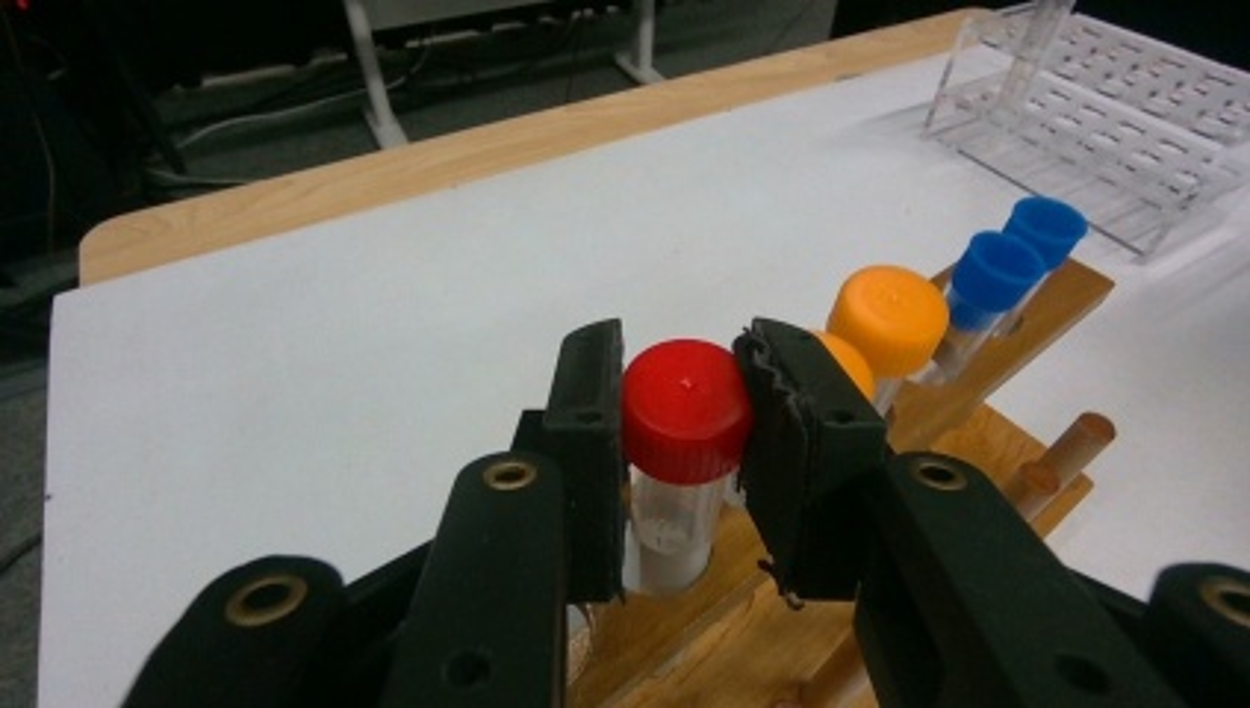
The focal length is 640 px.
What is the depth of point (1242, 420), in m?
0.27
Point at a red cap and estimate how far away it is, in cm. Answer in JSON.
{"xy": [682, 390], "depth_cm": 8.8}
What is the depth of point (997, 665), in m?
0.05
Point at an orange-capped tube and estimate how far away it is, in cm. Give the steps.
Position in the image: (891, 317)
Edges: (838, 292), (925, 363)
Span in pixels = √((925 − 838)² + (363 − 292)²) = 112 px
Physical span ≈ 2.1 cm
Depth = focal length × physical span / span in pixels = 640 × 2.1 / 112 = 12.0 cm
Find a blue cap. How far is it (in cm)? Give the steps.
Position in the image: (1045, 222)
Edges: (1018, 202), (1071, 248)
Span in pixels = √((1071 − 1018)² + (248 − 202)²) = 70 px
Physical span ≈ 1.6 cm
Depth = focal length × physical span / span in pixels = 640 × 1.6 / 70 = 14.6 cm
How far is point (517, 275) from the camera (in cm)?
31.9
